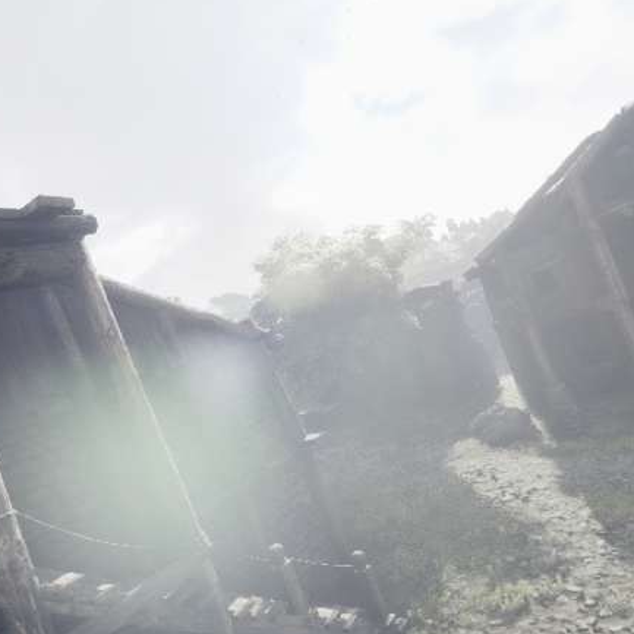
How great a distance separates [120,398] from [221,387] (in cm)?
419

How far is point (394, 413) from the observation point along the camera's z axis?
2887 cm

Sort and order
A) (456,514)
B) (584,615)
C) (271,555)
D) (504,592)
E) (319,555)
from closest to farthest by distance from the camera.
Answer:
(271,555) < (584,615) < (504,592) < (319,555) < (456,514)

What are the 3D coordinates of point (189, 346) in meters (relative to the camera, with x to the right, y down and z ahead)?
(-3.03, 0.70, 10.69)

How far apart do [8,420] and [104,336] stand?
8.01 feet

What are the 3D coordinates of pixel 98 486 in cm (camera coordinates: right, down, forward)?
(-402, 313, 812)

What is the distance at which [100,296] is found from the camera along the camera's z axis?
6.99m

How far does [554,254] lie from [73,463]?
18.4 metres

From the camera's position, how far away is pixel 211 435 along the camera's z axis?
10.1 m

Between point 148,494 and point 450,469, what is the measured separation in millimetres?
11032

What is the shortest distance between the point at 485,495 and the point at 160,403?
9.60m

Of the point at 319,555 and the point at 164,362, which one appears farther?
the point at 319,555

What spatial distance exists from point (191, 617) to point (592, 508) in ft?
33.1

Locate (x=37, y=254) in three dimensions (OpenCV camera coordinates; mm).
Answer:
(-4104, -912, 6404)

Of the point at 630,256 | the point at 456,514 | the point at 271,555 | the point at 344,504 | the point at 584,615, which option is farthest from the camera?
the point at 630,256

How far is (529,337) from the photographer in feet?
58.5

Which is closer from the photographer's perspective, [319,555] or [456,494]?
[319,555]

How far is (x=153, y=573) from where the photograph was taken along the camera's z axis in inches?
324

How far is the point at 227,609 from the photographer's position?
6.90m

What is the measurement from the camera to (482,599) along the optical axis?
1001cm

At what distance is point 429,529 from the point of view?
12.8 meters

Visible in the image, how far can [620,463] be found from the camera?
13982mm

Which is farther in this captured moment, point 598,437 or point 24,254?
point 598,437
